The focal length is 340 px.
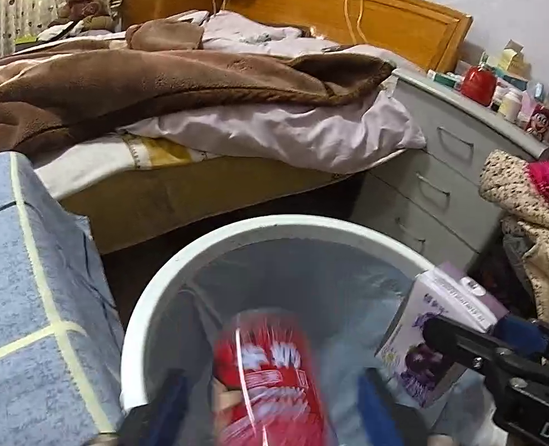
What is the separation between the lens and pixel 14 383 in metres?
0.127

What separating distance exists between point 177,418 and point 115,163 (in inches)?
20.87

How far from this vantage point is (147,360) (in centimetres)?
15.7

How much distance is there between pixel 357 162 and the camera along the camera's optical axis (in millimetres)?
744

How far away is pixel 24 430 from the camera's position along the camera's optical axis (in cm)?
11.0

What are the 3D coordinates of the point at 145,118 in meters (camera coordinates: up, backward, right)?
(0.198, -0.577, -0.231)

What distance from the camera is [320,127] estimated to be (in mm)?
702

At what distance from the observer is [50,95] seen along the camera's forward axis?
1.659ft

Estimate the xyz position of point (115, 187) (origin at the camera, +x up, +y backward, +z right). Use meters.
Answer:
(0.069, -0.532, -0.264)

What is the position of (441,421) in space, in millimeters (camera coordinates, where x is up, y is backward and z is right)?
(-139, -197, 125)

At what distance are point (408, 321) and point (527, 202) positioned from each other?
44.7 centimetres

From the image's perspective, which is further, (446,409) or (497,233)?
(497,233)

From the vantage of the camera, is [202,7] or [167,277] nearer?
[167,277]

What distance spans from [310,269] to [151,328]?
14.7 cm

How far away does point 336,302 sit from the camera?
0.286 metres

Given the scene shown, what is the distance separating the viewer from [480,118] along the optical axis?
606 mm

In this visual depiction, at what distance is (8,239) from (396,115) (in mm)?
765

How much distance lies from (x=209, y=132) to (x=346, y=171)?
312mm

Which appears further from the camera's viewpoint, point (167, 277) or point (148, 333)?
point (167, 277)

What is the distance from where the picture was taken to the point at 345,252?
0.273 meters

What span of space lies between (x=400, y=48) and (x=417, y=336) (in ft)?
3.857

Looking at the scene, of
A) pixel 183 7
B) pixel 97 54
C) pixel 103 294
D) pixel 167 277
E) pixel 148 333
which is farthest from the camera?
pixel 183 7

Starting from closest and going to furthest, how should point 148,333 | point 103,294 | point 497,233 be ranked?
point 148,333 → point 103,294 → point 497,233
